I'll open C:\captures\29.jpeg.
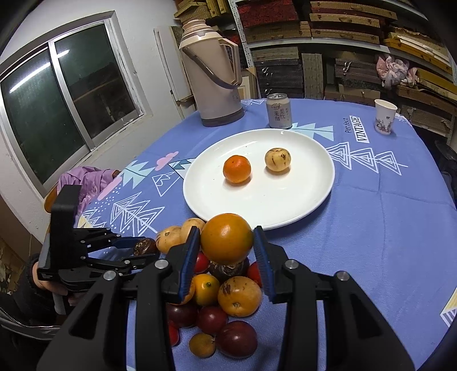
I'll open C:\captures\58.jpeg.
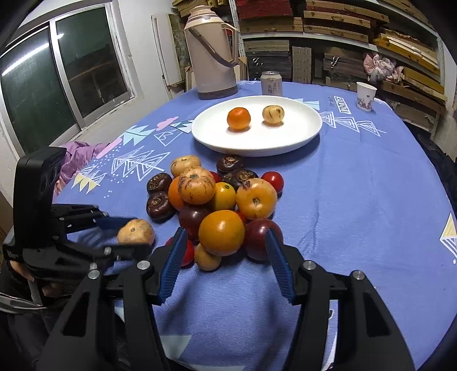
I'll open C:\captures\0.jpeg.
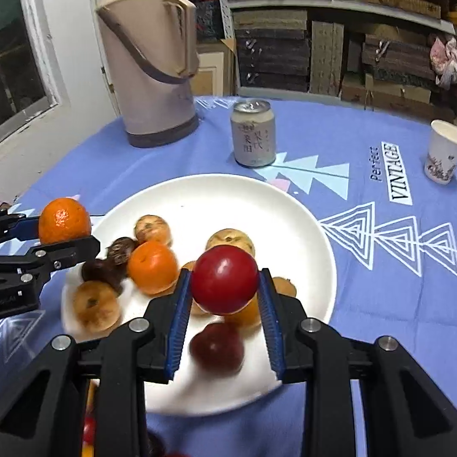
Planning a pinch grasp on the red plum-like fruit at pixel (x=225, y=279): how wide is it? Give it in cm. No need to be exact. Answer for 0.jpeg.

I'd say 3 cm.

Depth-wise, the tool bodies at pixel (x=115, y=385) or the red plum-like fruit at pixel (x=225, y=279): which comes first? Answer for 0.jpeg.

The tool bodies.

